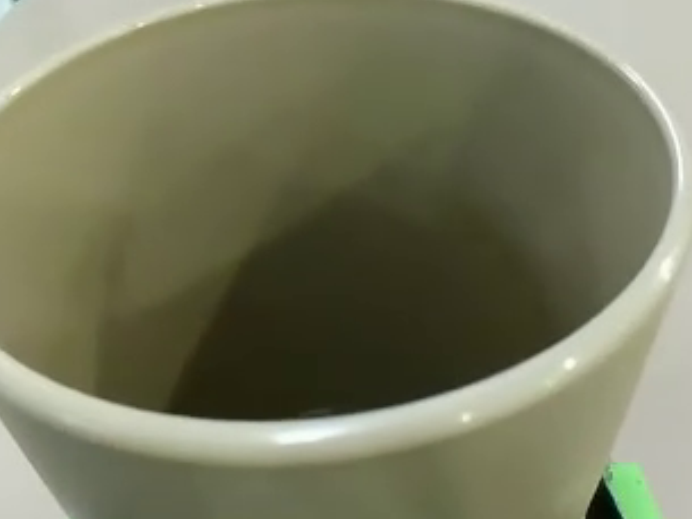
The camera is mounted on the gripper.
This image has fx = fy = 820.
Prompt: What's the distance from my viewpoint to the surface at x=144, y=515?
Response: About 73 mm from the camera.

Prompt: Checking: how far is the tan cup seen at x=311, y=347 from my camera right now?
Response: Maybe 155 mm.

Prompt: Find the distance between the tan cup seen at x=311, y=347 and the surface at x=144, y=515.
Response: Around 84 mm.

Prompt: Would you say the surface at x=645, y=431 is behind the surface at x=427, y=41, depth-wise, from the camera's view?
Response: yes

Prompt: Need to know if the surface at x=393, y=118 is further from the camera than the surface at x=650, y=53.
Response: no

